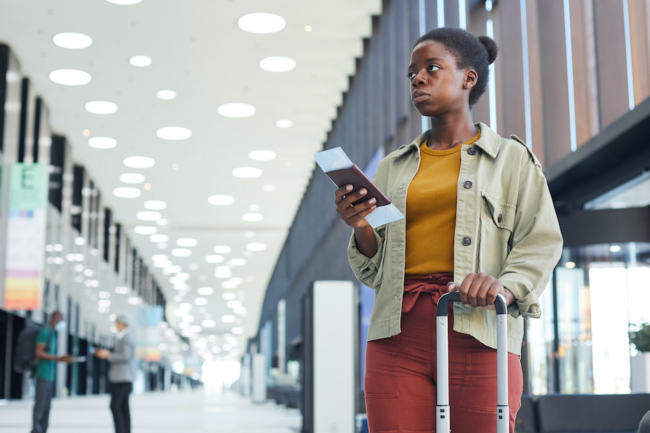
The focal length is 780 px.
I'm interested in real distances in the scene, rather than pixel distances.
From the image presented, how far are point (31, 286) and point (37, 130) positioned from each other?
4587 mm

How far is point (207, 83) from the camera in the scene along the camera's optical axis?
1669 centimetres

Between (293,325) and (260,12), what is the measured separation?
1721 cm

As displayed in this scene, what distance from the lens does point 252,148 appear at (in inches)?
832

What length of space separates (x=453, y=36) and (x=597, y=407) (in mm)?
4523

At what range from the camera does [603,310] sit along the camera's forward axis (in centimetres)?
871

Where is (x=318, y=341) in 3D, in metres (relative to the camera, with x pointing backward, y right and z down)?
(-10.24, -0.08, 1.65)

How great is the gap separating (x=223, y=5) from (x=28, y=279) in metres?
6.90

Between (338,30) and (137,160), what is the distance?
9999mm

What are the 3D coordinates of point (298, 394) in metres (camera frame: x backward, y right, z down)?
(-20.01, -0.70, 4.59)

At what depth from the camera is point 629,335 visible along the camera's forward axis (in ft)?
22.1

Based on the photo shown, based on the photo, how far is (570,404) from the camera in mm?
5921

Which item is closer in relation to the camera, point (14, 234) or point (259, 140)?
point (14, 234)

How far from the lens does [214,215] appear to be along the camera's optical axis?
28991mm

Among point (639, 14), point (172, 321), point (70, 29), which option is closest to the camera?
point (639, 14)

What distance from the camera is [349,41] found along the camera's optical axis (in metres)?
15.0

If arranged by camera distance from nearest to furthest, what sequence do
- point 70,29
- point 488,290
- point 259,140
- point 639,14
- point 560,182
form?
1. point 488,290
2. point 639,14
3. point 560,182
4. point 70,29
5. point 259,140

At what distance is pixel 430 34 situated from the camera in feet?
7.29

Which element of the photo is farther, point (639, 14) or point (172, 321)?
point (172, 321)

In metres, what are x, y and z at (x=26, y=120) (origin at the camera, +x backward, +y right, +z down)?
(-17.52, -6.73, -2.18)

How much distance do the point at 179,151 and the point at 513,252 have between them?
1996 cm

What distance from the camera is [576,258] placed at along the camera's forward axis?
907 cm
